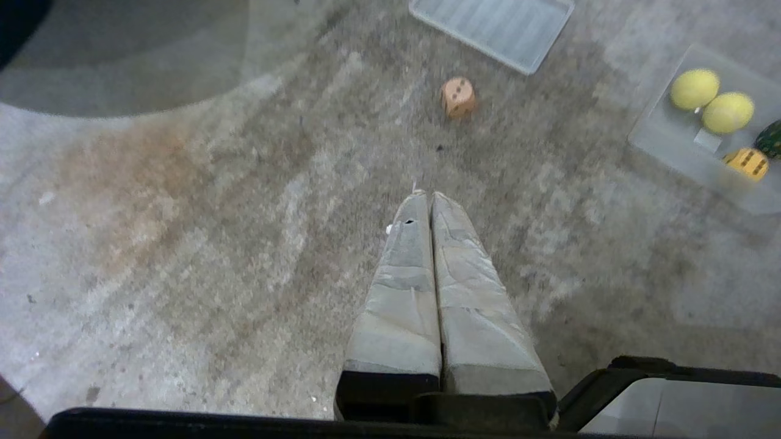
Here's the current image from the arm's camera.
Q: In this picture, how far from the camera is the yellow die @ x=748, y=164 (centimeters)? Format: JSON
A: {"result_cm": 62.7}
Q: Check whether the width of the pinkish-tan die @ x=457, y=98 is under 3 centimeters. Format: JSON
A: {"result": false}
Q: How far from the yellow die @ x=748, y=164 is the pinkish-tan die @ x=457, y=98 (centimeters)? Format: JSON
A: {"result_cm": 47.8}
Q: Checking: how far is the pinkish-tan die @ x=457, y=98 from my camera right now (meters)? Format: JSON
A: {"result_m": 0.662}
